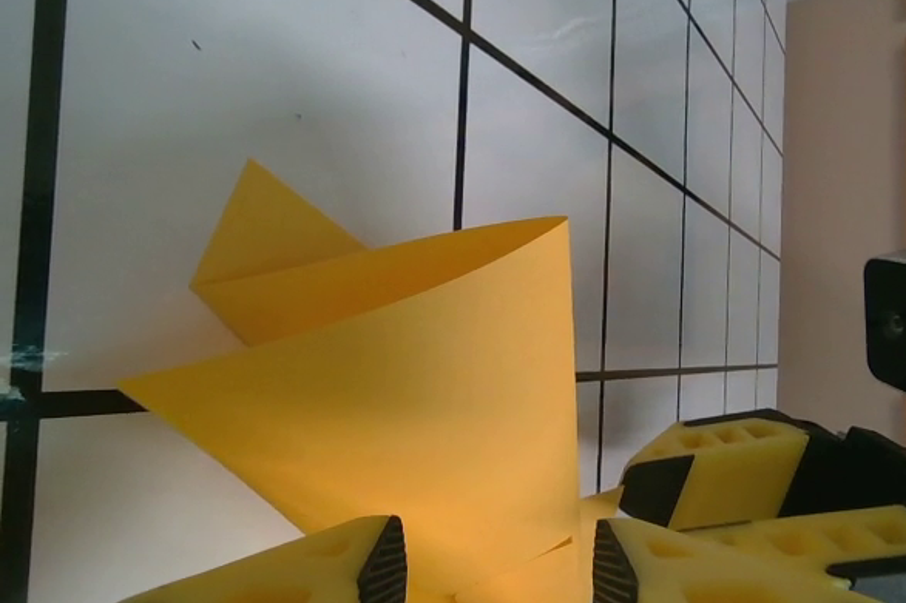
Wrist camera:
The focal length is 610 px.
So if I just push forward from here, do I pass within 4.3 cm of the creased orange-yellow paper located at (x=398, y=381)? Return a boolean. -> true
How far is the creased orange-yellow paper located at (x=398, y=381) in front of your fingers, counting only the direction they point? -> That'd be 24 mm.
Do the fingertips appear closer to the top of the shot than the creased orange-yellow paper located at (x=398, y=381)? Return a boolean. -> False.
